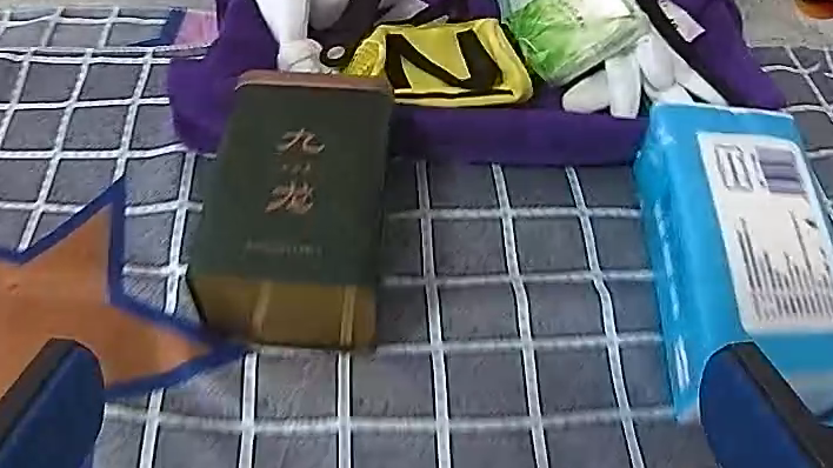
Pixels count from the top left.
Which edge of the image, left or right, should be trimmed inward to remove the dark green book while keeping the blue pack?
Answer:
left
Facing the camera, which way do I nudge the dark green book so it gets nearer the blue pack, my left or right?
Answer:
left
